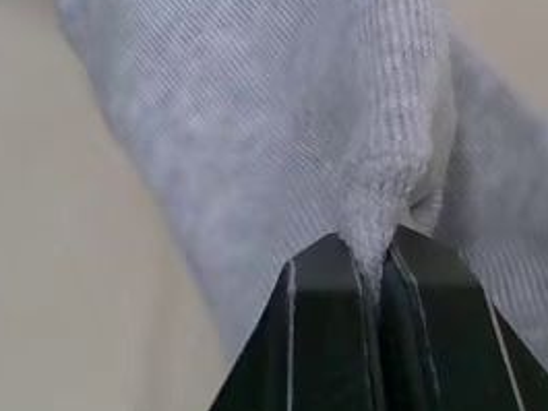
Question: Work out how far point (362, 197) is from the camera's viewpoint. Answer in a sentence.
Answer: The estimated depth of point (362, 197) from the camera is 9.5 centimetres.

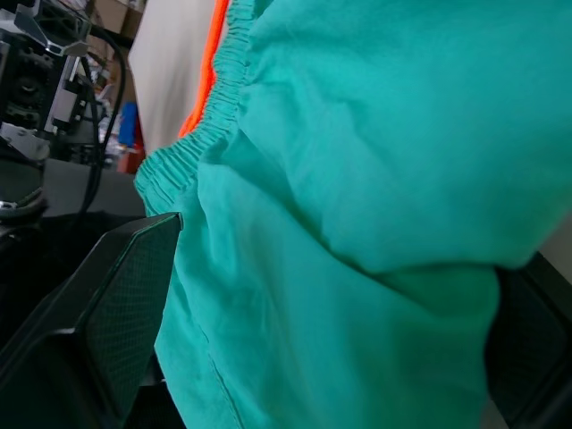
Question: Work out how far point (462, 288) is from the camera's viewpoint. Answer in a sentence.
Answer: The estimated depth of point (462, 288) from the camera is 6.8 centimetres.

